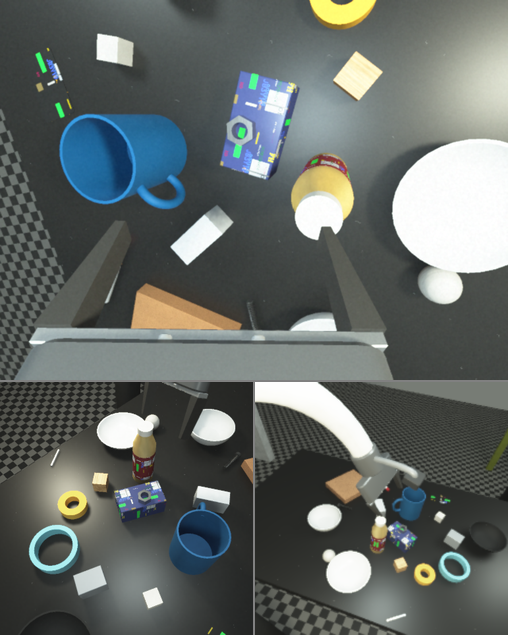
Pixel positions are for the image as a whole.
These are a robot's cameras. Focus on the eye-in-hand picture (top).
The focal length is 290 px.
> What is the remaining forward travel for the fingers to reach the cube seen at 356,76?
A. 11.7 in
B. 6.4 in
B.
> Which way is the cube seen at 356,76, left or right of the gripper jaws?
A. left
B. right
B.
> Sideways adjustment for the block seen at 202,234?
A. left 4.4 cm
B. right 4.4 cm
A.
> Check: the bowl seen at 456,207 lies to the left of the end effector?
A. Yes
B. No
B.
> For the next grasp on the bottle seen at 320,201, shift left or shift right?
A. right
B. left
A.
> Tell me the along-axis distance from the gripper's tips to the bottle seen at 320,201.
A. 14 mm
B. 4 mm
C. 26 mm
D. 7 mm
C.
